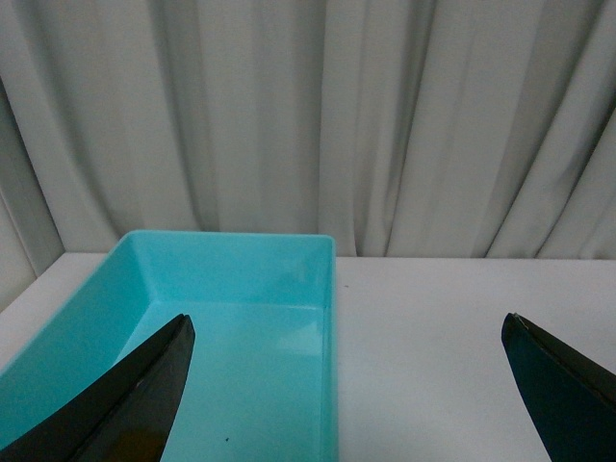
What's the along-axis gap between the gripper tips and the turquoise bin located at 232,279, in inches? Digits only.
11.9

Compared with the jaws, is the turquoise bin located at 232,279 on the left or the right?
left

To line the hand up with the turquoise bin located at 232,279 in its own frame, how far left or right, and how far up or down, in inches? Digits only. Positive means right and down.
[-3.9, 8.3]

